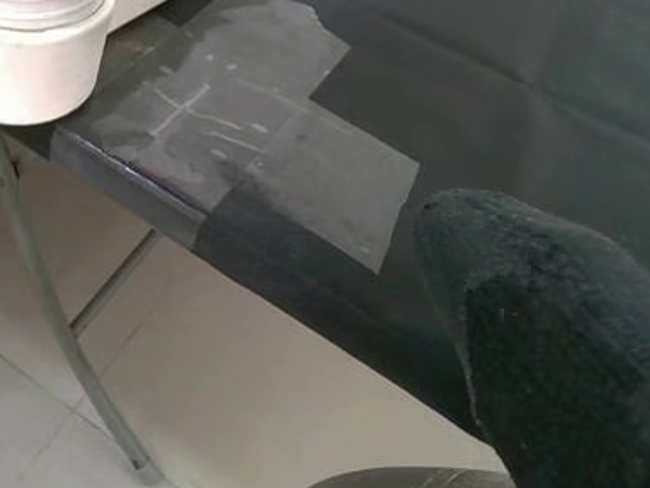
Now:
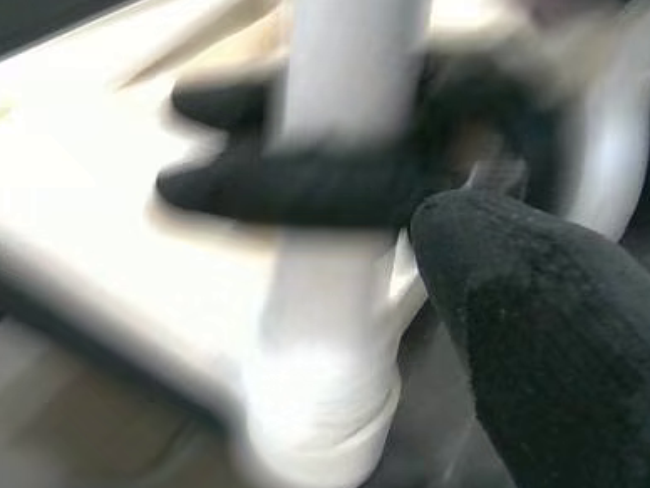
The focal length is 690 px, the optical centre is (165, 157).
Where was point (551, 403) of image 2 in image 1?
on the gripper
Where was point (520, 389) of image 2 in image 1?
on the gripper
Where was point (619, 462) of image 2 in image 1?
on the gripper
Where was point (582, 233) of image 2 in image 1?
on the gripper
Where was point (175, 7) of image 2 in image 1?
out of view
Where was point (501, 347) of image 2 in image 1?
on the gripper
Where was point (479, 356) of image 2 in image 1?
on the gripper
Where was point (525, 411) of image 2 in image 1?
on the gripper
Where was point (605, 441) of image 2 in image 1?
on the gripper
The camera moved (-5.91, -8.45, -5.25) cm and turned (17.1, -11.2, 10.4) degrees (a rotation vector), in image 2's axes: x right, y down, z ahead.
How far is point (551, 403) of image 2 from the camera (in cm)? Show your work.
Match in image 1: it moves with the camera, so can't triangulate
Estimated depth: about 7.0 cm
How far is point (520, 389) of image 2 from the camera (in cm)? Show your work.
Match in image 1: it moves with the camera, so can't triangulate
Estimated depth: about 7.5 cm
